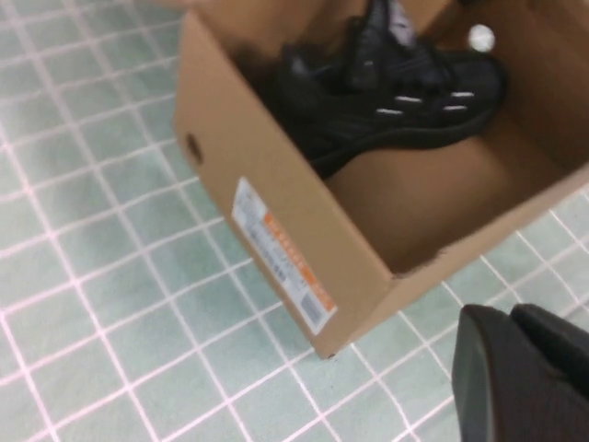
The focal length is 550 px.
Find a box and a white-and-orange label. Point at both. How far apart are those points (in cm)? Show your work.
Box: pixel (276, 211), depth ≈ 33.0 cm
White-and-orange label: pixel (280, 256), depth ≈ 35.5 cm
Difference across the image ≈ 2.8 cm
Depth difference = 35.5 − 33.0 = 2.5 cm
Distance = √(difference across the image² + depth difference²) = √(2.8² + 2.5²) = 3.8 cm
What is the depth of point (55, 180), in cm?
39.9
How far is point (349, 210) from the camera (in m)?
0.433
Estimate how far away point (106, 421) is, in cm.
33.1
